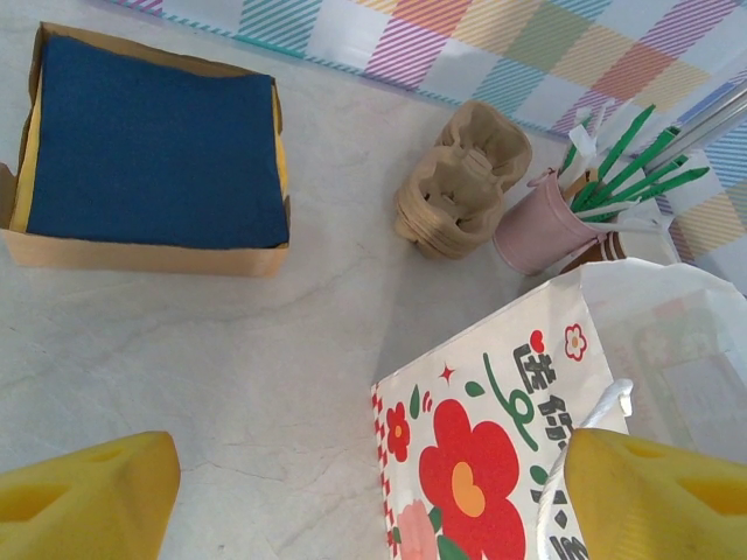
If you guide a person facing the camera toward the blue cloth at pixel 156,154 by clock directions, with 12 straight ahead, is it closer to 9 o'clock or 3 o'clock?
3 o'clock
If the kraft cardboard tray at pixel 29,250 were knocked straight sideways toward the farther of the photo's left and right edges, which edge would it head for, right or left?
right
